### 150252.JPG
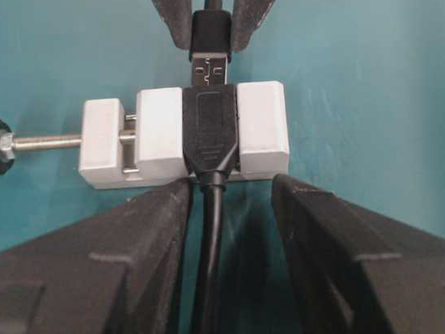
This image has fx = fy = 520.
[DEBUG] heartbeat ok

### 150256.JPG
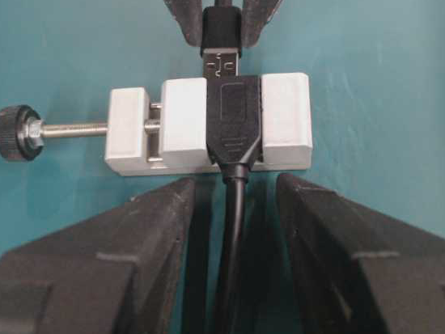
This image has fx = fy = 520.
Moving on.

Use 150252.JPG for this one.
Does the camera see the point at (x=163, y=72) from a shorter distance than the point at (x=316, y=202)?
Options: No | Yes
No
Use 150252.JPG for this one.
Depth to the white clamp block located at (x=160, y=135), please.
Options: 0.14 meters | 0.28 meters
0.14 meters
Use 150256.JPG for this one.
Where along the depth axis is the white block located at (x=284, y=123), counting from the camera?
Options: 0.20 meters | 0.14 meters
0.14 meters
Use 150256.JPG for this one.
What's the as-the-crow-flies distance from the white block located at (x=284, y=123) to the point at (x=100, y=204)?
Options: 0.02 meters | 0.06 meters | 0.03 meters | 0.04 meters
0.06 meters
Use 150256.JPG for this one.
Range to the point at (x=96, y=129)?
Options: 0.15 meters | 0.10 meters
0.15 meters
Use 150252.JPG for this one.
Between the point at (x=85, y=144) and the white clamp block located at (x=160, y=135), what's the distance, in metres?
0.02 meters.
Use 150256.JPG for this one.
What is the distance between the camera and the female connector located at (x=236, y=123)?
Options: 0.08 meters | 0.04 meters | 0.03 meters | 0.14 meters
0.14 meters
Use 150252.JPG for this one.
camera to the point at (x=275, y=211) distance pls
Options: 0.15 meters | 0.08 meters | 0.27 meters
0.15 meters
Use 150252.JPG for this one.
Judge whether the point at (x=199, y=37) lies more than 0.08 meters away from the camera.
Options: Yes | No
Yes
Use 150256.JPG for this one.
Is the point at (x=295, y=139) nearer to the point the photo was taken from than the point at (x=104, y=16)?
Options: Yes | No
Yes
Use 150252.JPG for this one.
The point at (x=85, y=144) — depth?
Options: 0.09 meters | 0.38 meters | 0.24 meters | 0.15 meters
0.15 meters
